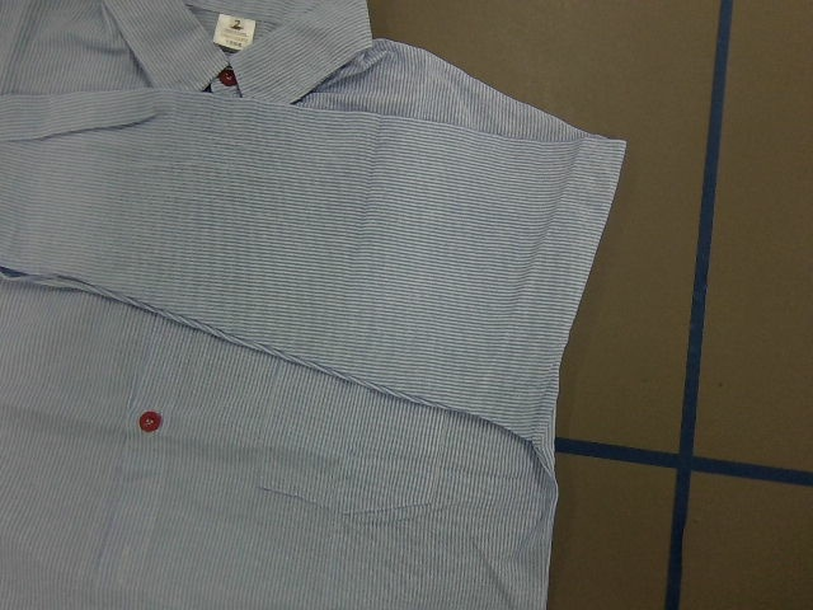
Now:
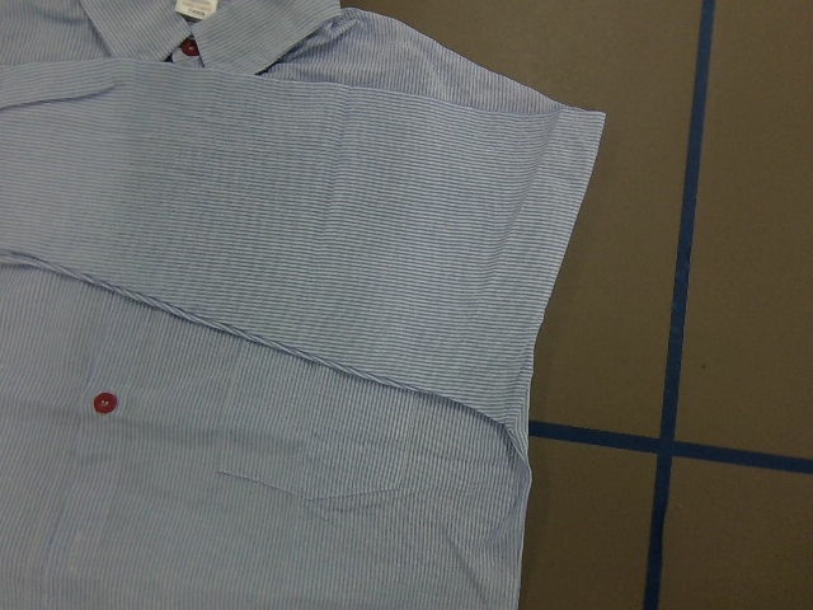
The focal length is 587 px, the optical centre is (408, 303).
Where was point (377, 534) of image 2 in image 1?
[411, 547]
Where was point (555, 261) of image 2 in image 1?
[579, 284]
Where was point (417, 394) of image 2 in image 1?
[447, 412]
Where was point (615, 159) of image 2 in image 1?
[635, 184]
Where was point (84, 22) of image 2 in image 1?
[125, 52]
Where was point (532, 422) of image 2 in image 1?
[558, 439]
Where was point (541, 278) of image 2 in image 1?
[566, 301]
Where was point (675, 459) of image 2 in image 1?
[693, 474]
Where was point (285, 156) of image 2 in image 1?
[319, 183]
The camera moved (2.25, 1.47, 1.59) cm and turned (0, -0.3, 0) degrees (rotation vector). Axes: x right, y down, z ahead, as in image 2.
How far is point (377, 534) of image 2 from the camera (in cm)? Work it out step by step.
Match in image 1: (411, 547)
Lens distortion: small
With the camera's turn undone = (411, 547) rotated by (0, 0.3, 0) degrees = (414, 547)
Parallax in x = 414 − 377 = 37 px
Pixels from centre = 414 − 408 = 6 px
Depth = (focal length × move right − pixels from centre × move ahead) ÷ parallax = (587 × 2.25 − 6 × 1.59) ÷ 37 = (1320.75 − 9.54) ÷ 37 = 1311.21 ÷ 37 = 35.4 cm
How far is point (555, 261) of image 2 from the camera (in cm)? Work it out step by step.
Match in image 1: (579, 284)
Lens distortion: small
With the camera's turn undone = (579, 284) rotated by (0, 0.3, 0) degrees = (582, 284)
Parallax in x = 582 − 555 = 27 px
Pixels from centre = 582 − 408 = 174 px
Depth = (focal length × move right − pixels from centre × move ahead) ÷ parallax = (587 × 2.25 − 174 × 1.59) ÷ 27 = (1320.75 − 276.66) ÷ 27 = 1044.09 ÷ 27 = 38.7 cm
